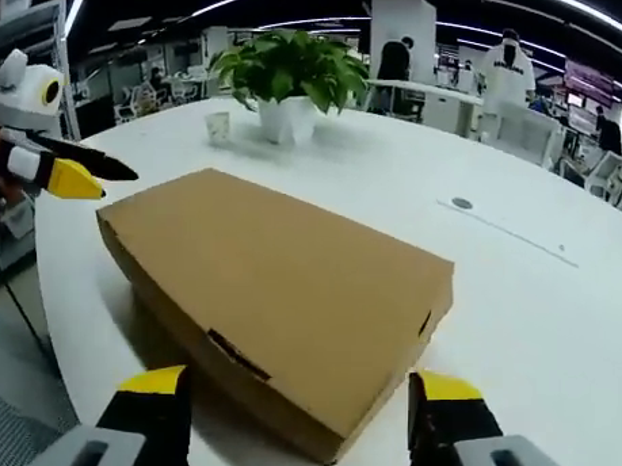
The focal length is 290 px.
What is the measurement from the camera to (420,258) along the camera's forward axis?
186 mm

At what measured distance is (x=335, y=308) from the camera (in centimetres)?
14.4

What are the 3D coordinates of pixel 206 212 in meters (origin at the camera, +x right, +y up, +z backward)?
(-0.088, 0.018, -0.231)

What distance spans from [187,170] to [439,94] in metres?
2.929

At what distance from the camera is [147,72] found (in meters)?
4.772

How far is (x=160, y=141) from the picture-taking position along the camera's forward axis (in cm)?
79.0

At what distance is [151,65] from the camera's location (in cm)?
476.8

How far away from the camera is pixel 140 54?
176.65 inches

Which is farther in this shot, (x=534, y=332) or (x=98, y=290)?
(x=98, y=290)

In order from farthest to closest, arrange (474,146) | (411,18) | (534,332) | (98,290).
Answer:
(411,18), (474,146), (98,290), (534,332)

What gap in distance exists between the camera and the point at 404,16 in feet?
13.210

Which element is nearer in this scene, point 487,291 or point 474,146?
point 487,291

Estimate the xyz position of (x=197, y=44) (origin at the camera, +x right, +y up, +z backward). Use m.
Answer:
(-2.568, 4.410, -5.171)

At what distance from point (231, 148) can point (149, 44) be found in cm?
639.5

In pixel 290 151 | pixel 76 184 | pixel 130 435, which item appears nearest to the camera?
pixel 130 435

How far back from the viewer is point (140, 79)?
4.721 metres

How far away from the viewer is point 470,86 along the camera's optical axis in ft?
13.541

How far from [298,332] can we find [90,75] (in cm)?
675.6

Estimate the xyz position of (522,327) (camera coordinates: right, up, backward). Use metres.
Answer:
(0.236, -0.102, -0.241)

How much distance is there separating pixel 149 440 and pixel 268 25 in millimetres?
7117

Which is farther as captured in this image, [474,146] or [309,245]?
[474,146]

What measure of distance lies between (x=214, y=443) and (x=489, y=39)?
23.639ft

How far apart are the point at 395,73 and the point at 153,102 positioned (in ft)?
13.871
